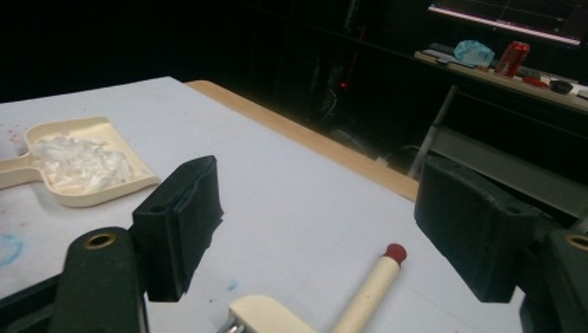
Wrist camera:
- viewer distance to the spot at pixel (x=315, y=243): 33.2 centimetres
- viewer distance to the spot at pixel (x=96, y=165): 32.9 centimetres
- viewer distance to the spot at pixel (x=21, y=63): 88.1 centimetres
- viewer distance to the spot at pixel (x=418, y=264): 33.6 centimetres
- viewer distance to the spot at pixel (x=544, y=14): 135.9 centimetres
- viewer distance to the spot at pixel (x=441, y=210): 8.7 centimetres
